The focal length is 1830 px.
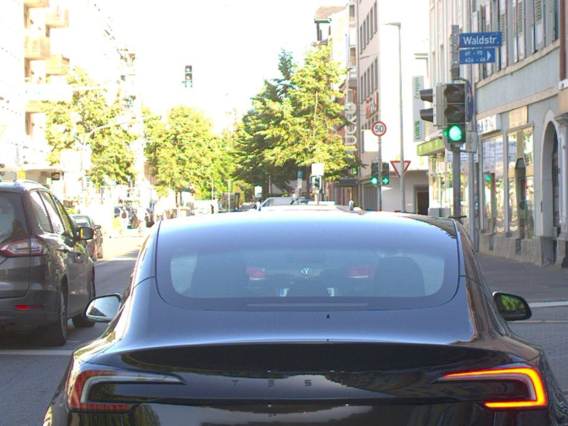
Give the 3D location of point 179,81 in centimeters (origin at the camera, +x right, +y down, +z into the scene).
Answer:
(-366, -458, 6401)

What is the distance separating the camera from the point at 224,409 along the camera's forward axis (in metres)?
5.68

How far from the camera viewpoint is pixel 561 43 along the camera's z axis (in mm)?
41408

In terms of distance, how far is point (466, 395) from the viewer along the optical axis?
5.66 m

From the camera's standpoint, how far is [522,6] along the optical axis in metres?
47.4

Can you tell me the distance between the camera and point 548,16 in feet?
145

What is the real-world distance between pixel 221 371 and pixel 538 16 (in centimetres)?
3966

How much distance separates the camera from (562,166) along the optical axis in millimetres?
42277

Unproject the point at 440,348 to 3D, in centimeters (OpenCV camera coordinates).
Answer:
(48, 42, 563)

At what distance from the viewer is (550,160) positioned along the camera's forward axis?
4321 cm

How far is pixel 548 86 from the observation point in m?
43.7

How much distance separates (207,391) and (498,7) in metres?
46.9

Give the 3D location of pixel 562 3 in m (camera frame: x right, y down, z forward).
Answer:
(6.32, -4.72, 41.37)

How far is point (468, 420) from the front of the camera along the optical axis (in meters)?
5.54
